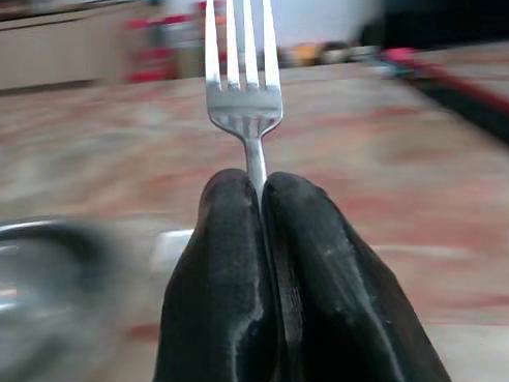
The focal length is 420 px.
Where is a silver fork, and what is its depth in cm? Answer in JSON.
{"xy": [246, 110], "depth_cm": 12.6}
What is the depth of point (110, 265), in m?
0.231
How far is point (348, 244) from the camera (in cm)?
6.6
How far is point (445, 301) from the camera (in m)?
0.244
